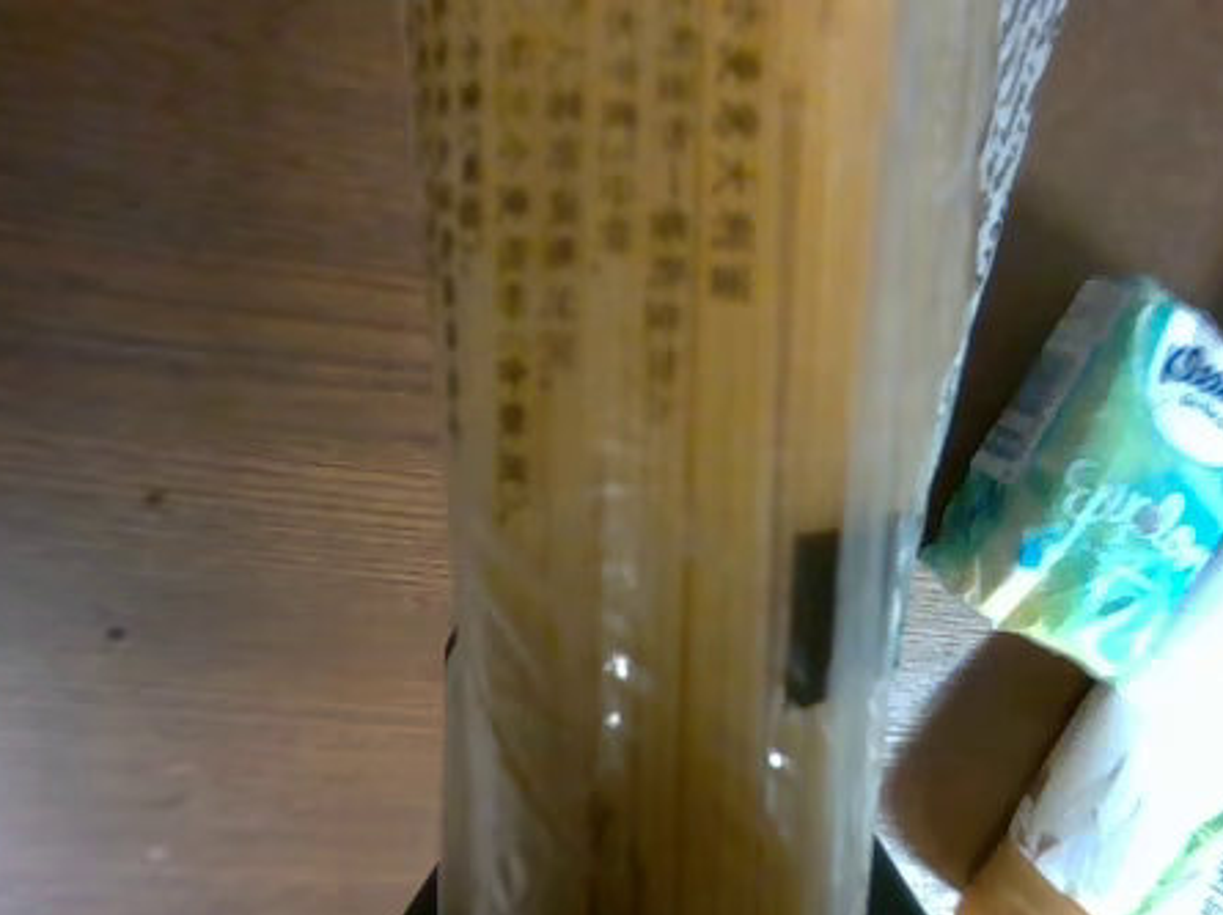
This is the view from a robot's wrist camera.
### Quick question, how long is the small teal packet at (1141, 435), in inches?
2.9 in

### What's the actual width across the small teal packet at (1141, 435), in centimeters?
5.1 cm

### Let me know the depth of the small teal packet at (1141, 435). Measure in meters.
0.182 m

